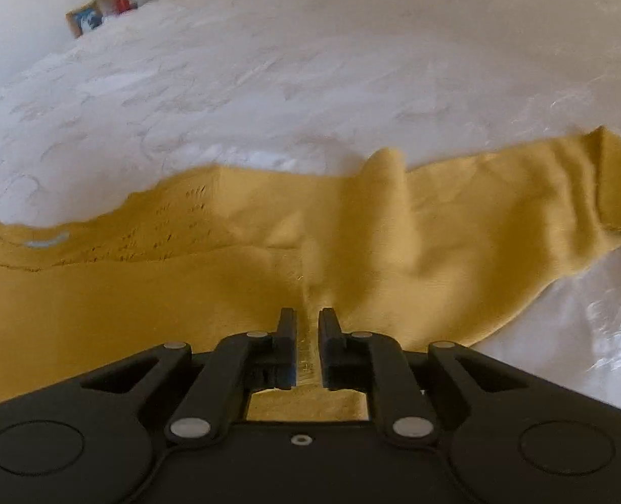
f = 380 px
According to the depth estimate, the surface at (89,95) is 0.422 metres from the camera.
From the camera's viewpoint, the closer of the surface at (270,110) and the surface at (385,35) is the surface at (270,110).
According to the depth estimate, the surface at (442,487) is 0.044 metres from the camera.
